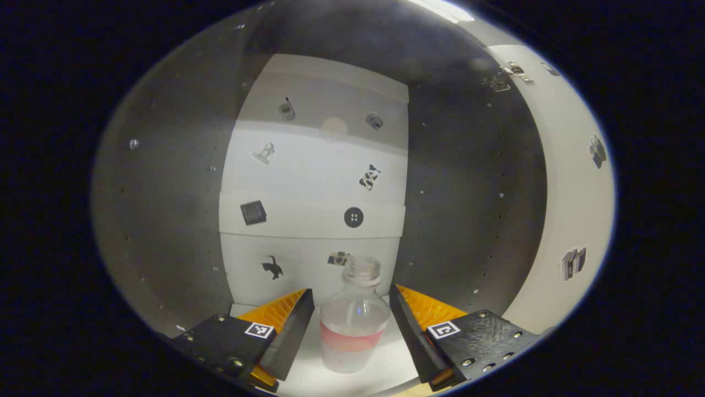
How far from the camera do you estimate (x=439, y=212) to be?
0.28m

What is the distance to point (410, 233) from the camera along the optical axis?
0.35 m

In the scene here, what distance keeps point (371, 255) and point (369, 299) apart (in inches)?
9.20

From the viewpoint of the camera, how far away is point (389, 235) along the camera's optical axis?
36.1 centimetres

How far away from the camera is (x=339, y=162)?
31.2cm

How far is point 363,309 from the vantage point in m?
0.11

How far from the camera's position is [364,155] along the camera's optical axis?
0.33 meters

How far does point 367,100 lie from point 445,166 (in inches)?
9.14

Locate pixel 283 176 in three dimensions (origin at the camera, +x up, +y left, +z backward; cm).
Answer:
(4.8, 11.2, -27.5)

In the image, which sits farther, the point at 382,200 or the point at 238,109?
the point at 382,200

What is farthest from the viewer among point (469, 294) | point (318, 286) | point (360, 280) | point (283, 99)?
point (318, 286)

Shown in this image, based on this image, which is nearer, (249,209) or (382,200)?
(249,209)

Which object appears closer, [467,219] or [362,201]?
[467,219]

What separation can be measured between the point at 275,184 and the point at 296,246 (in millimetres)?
125

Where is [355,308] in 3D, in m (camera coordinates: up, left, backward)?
(-0.095, -0.004, -0.115)

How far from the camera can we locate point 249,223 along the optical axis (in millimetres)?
255

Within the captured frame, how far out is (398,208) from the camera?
0.37 m

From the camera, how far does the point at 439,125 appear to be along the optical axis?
283 millimetres

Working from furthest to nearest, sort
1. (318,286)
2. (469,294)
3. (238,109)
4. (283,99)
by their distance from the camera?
(318,286), (283,99), (238,109), (469,294)

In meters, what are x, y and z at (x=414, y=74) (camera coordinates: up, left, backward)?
(0.357, -0.158, -0.304)

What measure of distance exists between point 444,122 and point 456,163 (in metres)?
0.10

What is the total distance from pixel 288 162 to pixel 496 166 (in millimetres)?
326

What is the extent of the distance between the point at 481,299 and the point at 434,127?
14.12 inches
